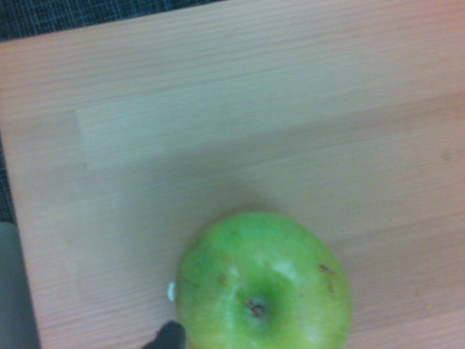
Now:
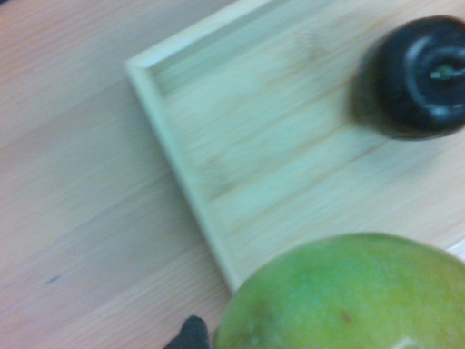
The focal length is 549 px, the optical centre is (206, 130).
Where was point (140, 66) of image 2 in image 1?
out of view
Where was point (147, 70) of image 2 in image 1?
out of view
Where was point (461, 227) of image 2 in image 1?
out of view
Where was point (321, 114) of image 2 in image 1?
out of view
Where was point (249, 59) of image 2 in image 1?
out of view
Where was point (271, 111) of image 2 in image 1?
out of view
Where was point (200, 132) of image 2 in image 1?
out of view
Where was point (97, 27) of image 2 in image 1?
out of view
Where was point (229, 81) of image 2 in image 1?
out of view
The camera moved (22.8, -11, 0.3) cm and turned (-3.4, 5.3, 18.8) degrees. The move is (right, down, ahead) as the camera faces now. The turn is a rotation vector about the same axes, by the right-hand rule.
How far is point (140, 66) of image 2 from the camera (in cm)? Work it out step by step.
In image 1: out of view, so can't triangulate
Estimated depth ≈ 26.1 cm
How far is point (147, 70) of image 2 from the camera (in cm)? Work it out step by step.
In image 1: out of view, so can't triangulate
Estimated depth ≈ 26.7 cm
